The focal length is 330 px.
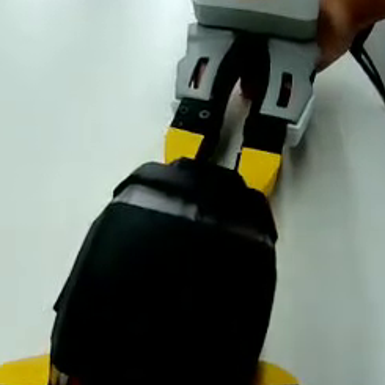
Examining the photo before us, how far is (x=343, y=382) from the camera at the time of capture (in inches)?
4.87

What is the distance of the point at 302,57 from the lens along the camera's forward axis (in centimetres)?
18.4

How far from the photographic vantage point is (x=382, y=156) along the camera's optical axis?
250mm

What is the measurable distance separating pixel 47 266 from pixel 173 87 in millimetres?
181

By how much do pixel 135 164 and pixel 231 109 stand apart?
0.099 m

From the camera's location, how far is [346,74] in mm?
360

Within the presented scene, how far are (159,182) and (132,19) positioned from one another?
379mm

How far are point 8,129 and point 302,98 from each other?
0.192 m

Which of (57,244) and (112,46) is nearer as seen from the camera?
(57,244)

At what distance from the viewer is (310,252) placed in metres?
0.172

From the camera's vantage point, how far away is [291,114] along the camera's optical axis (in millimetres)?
172

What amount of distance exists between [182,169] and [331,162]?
7.12 inches

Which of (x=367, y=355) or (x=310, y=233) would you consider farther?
(x=310, y=233)

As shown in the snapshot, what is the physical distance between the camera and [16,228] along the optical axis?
0.152 metres

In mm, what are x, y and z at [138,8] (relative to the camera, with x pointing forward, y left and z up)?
(415, 69, 262)

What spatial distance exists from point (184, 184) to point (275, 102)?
0.404 ft

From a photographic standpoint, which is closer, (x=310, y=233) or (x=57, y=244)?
(x=57, y=244)

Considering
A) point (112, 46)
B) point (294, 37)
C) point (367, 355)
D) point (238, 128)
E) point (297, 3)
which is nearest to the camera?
point (367, 355)

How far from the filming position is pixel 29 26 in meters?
0.343

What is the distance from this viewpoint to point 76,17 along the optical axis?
368 mm

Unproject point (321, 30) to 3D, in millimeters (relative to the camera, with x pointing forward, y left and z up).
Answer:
(204, -94, 115)

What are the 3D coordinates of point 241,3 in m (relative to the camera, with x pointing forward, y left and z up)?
(0.166, -0.030, 0.107)

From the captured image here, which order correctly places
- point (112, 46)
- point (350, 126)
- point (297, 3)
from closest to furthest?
point (297, 3) → point (350, 126) → point (112, 46)
